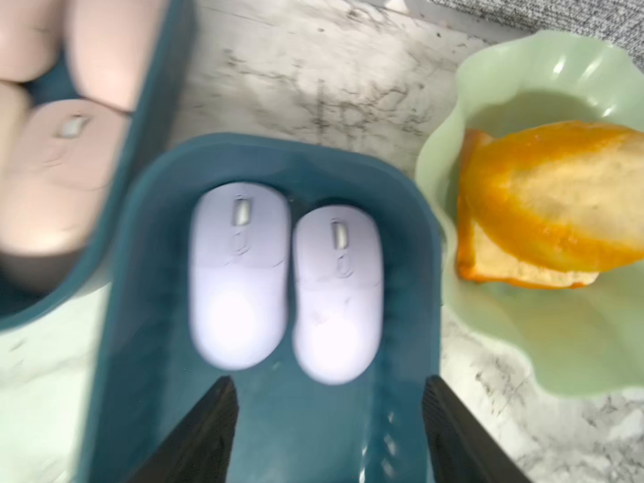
are the fingers sitting to the right of the pale pink oval mouse at (54, 188)?
a) Yes
b) No
a)

To get to the white mouse at (336, 237) in this view, which way must the pale pink oval mouse at (54, 188) slide, left or right?
a) right
b) left
a)

